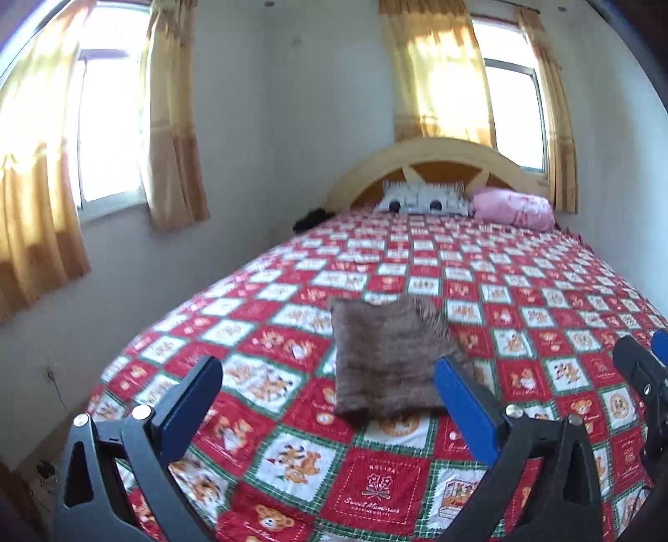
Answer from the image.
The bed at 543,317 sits 14.8 inches from the camera.
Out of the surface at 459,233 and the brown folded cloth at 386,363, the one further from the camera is the surface at 459,233.
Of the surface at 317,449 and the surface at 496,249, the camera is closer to the surface at 317,449.
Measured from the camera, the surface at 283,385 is 12.7 inches away.
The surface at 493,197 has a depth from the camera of 49.9 inches.
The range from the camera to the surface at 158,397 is 11.2 inches.
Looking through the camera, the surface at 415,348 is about 14.2 inches away.
